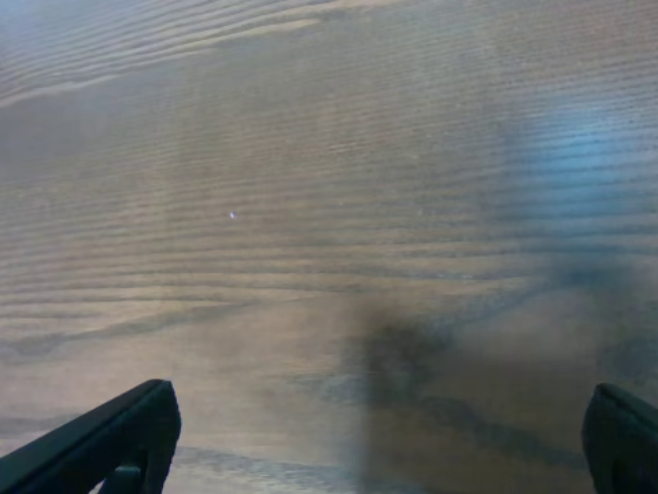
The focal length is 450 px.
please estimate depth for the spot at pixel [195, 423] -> 201mm
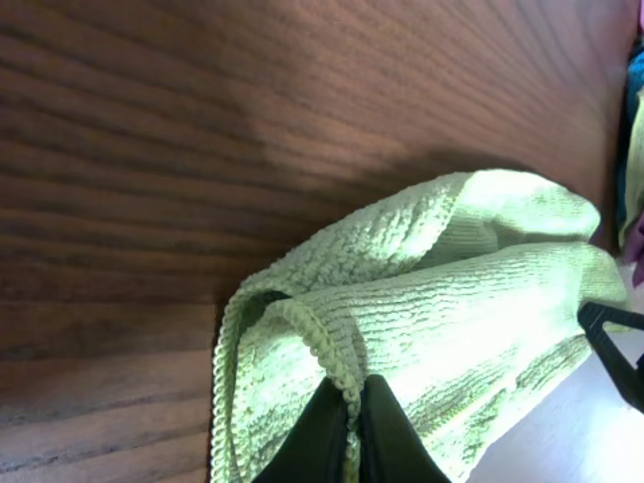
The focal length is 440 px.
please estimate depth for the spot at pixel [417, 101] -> 155mm
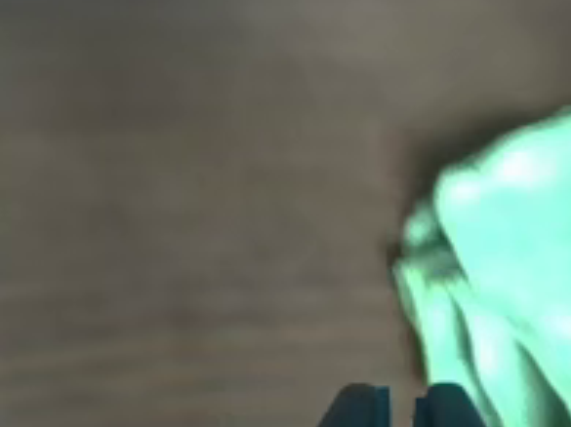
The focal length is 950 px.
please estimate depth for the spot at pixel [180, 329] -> 330mm
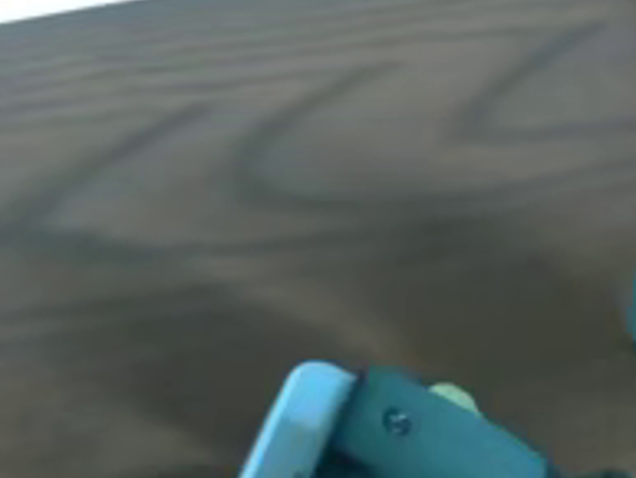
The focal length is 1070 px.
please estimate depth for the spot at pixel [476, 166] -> 465mm
